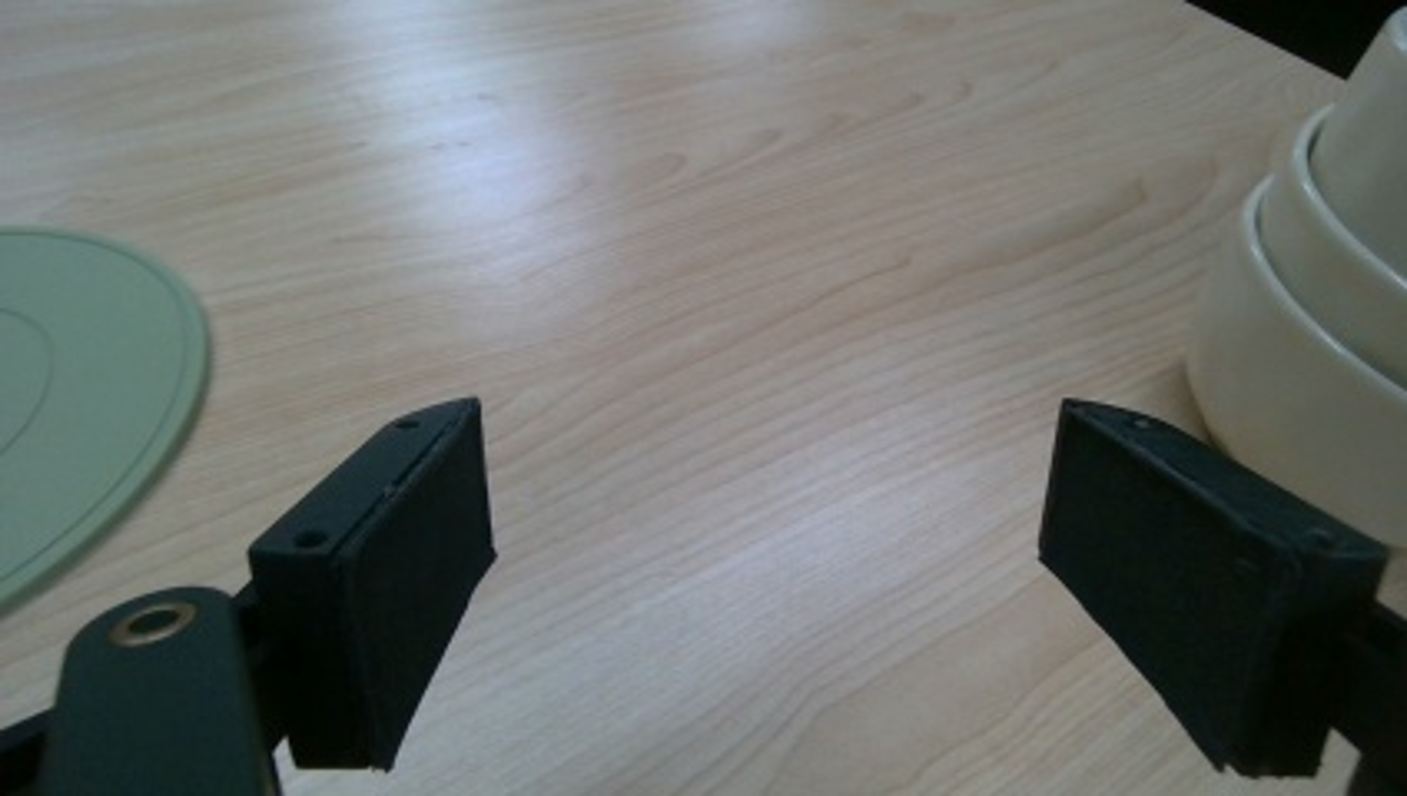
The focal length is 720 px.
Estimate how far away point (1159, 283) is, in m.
0.278
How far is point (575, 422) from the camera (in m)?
0.216
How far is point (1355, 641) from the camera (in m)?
0.062
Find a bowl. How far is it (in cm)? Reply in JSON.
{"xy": [1342, 280], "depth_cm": 16.5}
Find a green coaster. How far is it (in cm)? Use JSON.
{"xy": [104, 339], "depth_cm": 21.6}
